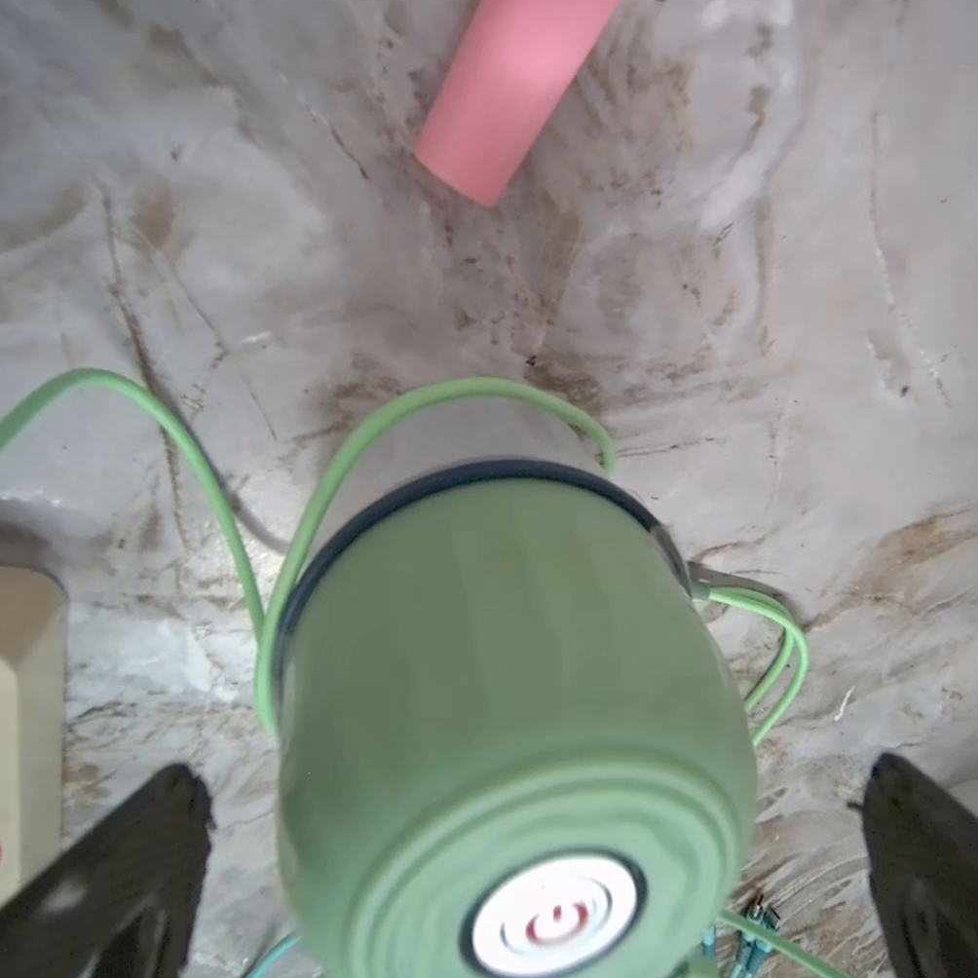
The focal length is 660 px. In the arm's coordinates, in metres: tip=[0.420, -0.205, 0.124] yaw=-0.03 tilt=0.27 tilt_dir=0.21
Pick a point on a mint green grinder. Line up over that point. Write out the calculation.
Mint green grinder: pixel (513, 702)
Going straight down, the gripper lands at: (535, 792)
Error right in the picture ≈ -0.002 m
Error up in the picture ≈ 0.015 m
Picture right, in the arm's axes = (cos(yaw), sin(yaw)) = (cos(-0.03), sin(-0.03)) = (1.000, -0.030)
Picture up, in the arm's axes = (-sin(yaw), cos(yaw)) = (0.030, 1.000)
Move = error right × picture right + error up × picture up = -0.002 × (1.000, -0.030) + 0.015 × (0.030, 1.000) = (-0.002, 0.015) m
Target = tip + move = (0.420, -0.205) + (-0.002, 0.015) = (0.418, -0.190) m
Length of the move = √((-0.002)² + 0.015²) = 0.015 m
Lined up before the move (within 0.02 m)? 0.015 < 0.02, so yes
